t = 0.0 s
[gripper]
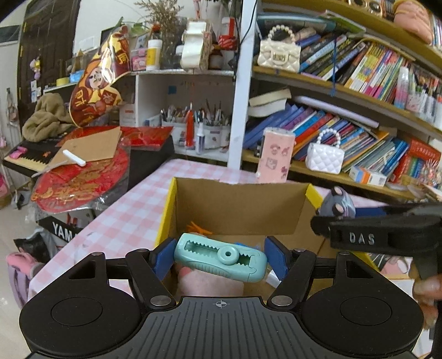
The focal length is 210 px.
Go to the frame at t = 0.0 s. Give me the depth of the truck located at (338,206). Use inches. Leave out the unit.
7.2
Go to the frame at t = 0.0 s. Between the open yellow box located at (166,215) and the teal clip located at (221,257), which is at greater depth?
open yellow box
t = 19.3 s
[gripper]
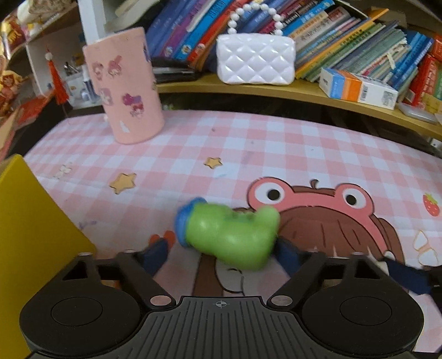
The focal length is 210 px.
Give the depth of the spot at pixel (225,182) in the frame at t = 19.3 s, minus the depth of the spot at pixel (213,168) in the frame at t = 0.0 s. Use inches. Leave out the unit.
-16.9
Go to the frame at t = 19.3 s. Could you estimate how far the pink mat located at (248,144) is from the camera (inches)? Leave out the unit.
10.1
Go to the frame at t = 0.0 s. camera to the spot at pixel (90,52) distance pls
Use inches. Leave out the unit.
28.9
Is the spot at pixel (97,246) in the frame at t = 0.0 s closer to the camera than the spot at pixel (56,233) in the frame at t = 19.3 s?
No
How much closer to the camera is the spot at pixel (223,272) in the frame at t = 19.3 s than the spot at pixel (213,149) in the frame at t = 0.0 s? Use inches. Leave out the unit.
25.0
